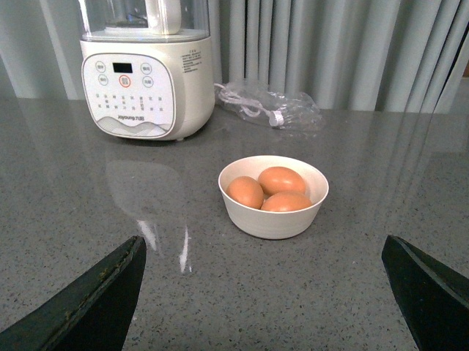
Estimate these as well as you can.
How far off is the white bowl located at (275,219) from the hand's fingertips? Around 7.0 in
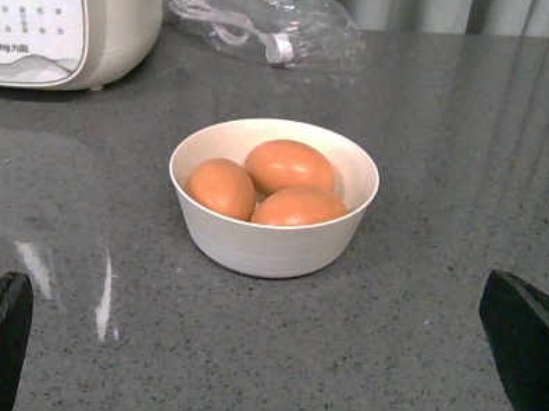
How far off is the egg located at (289,164) from the hand's fingertips? Around 9.3 in
